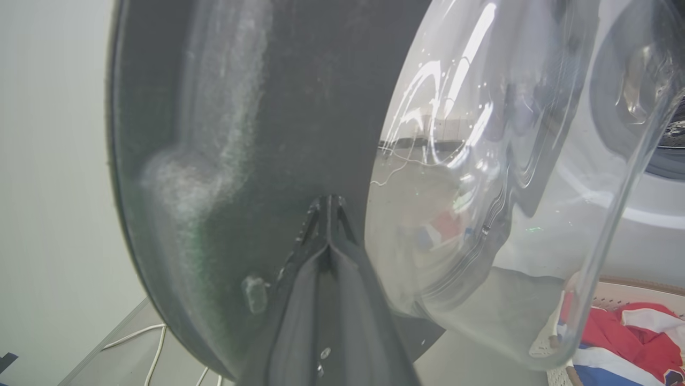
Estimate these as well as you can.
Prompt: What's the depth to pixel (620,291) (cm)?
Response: Around 42.2 cm

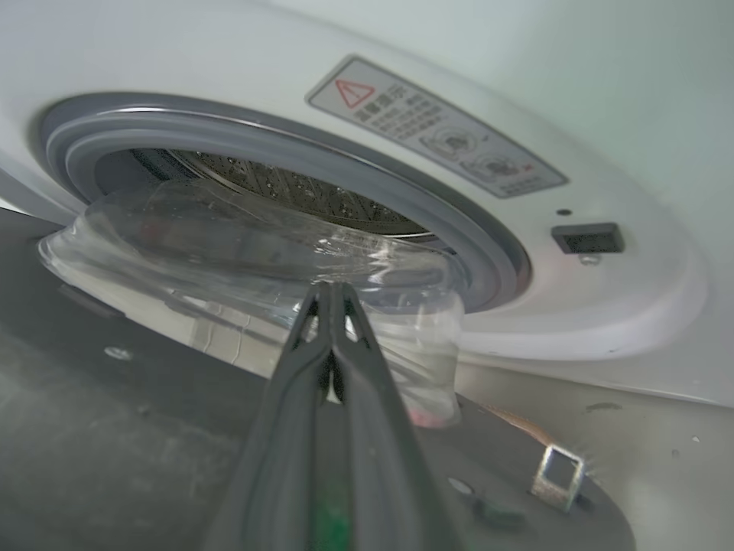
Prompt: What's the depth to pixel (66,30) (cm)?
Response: Around 11.2 cm

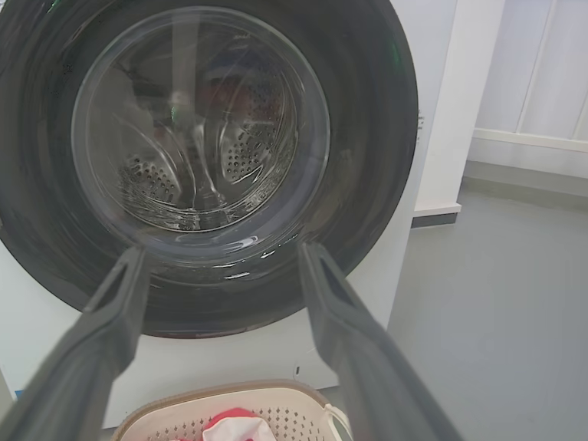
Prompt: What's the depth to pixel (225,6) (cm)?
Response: Around 37.5 cm

